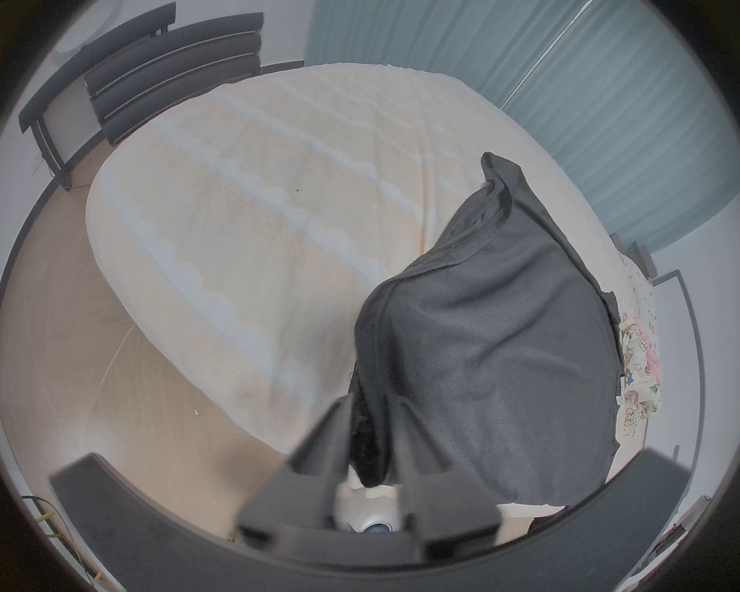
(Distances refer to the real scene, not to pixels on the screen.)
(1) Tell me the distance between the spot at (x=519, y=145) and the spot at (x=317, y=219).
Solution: 27.3 inches
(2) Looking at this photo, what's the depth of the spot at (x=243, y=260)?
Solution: 4.1 inches
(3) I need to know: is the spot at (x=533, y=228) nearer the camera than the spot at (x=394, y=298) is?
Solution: No
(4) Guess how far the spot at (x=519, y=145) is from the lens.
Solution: 16.5 inches
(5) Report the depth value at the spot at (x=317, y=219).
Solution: 5.0 inches
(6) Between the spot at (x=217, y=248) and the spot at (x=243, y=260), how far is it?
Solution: 0.8 inches
